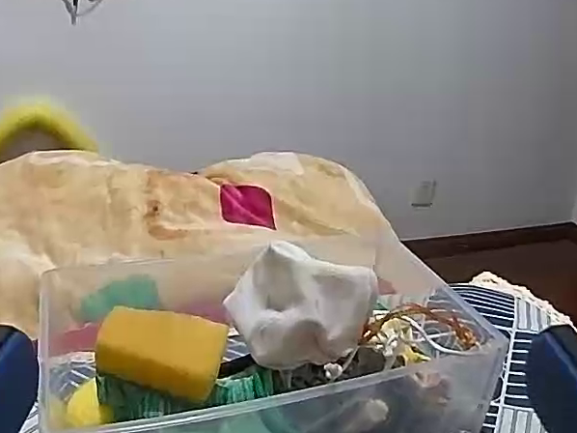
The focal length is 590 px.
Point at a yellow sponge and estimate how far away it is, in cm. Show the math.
Location: (167, 351)
Opposite edges: (98, 331), (219, 366)
Apparent span = √((219 - 98)² + (366 - 331)²) = 126 px
Actual span ≈ 6.3 cm
Distance = focal length · actual span / apparent span = 590 · 6.3 / 126 = 29.5 cm
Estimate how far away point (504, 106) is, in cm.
208.5
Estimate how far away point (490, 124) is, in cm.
208.4
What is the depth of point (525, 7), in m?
1.993
